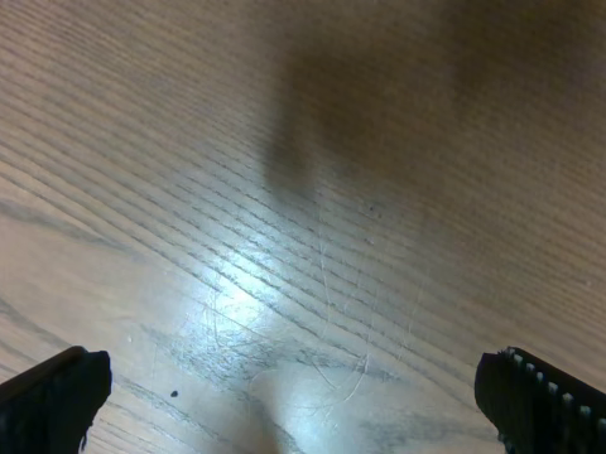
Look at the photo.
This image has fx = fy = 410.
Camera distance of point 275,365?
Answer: About 8.0 in
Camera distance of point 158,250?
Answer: About 7.7 in
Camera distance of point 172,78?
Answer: About 7.0 in
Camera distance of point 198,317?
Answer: About 7.9 in
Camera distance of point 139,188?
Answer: About 7.5 in
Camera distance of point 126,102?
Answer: About 7.2 in
